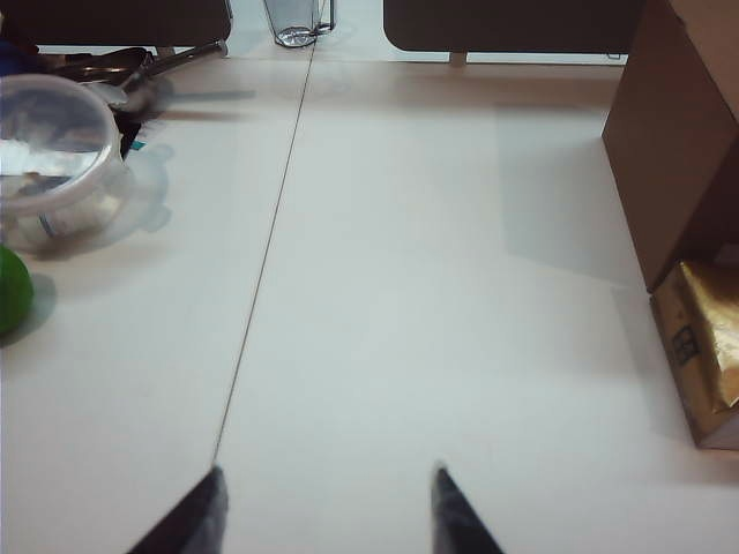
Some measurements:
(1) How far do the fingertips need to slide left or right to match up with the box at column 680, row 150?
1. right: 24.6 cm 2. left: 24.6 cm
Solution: 1. right: 24.6 cm
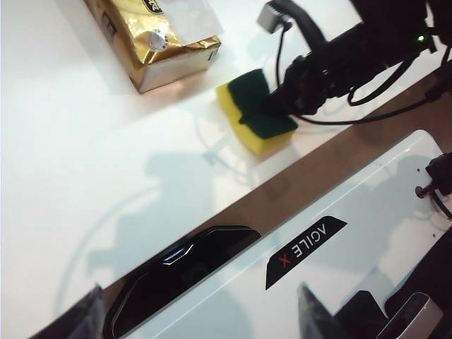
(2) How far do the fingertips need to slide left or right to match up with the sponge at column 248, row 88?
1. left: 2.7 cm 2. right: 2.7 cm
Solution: 2. right: 2.7 cm
